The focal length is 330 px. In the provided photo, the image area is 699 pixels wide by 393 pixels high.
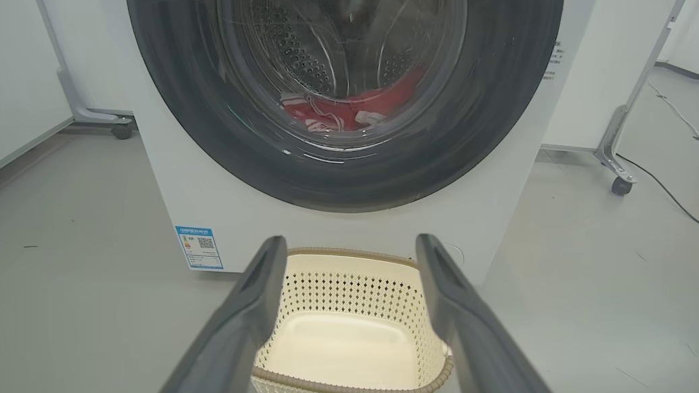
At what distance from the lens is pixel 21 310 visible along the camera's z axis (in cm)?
48.6

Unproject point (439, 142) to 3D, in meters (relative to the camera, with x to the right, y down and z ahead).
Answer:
(0.110, -0.066, 0.410)

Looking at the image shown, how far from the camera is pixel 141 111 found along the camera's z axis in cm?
38.5

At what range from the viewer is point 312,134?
433 millimetres

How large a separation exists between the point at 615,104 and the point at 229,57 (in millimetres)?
1012

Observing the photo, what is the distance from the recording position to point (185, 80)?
0.36m

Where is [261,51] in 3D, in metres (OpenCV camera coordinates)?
(-0.109, -0.179, 0.414)

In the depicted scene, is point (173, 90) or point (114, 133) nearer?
point (173, 90)

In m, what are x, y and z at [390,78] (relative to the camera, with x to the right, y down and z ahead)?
(0.054, -0.153, 0.438)

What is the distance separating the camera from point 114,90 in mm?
879

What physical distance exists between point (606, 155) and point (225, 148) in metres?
1.06

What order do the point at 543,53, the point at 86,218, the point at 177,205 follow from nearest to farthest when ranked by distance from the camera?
the point at 543,53, the point at 177,205, the point at 86,218

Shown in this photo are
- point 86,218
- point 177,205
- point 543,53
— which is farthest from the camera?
point 86,218

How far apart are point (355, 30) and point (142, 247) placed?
546mm

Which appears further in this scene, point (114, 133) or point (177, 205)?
point (114, 133)

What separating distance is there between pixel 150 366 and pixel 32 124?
736mm

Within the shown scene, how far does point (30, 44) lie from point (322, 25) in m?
0.80

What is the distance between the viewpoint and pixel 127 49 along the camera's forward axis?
0.34m

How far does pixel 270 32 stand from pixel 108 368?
51.2 cm

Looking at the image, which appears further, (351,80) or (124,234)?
(124,234)

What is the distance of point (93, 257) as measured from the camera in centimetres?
59.0

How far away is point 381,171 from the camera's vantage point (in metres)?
0.42

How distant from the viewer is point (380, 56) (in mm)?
432
